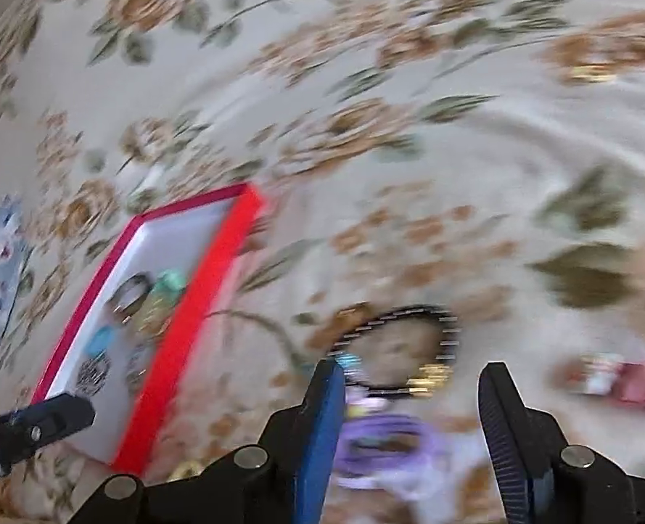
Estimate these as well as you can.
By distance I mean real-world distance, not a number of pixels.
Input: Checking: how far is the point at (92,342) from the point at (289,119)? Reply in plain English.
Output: 13.7 inches
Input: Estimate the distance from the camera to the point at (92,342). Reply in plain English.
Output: Its depth is about 17.9 inches.
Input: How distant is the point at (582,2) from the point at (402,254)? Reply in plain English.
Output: I get 14.4 inches.
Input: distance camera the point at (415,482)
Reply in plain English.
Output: About 6.4 inches from the camera.
